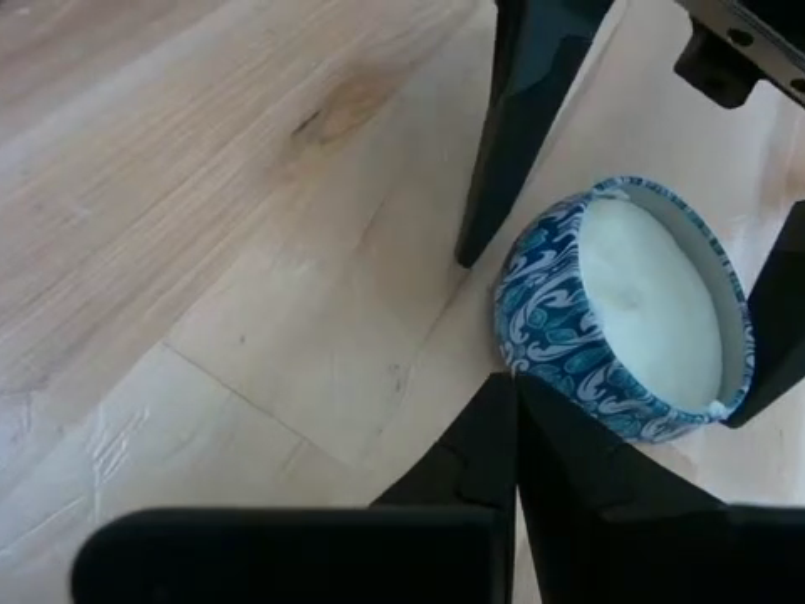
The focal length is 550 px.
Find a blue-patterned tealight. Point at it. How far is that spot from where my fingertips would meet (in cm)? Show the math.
Where the fingertips would meet: pixel (517, 402), depth ≈ 11.0 cm
Blue-patterned tealight: pixel (554, 344), depth ≈ 11.3 cm
Forward = object depth - fingertip depth = 11.3 - 11.0 = 0.3 cm
Right of the fingertips ≈ 0.8 cm
Down from the fingertips ≈ -1.1 cm
Total distance = √(forward² + right² + down²) = √(0.3² + 0.8² + (-1.1)²) = 1.4 cm
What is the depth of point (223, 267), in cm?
10.8
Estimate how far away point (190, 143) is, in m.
0.116
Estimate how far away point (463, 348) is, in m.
0.132
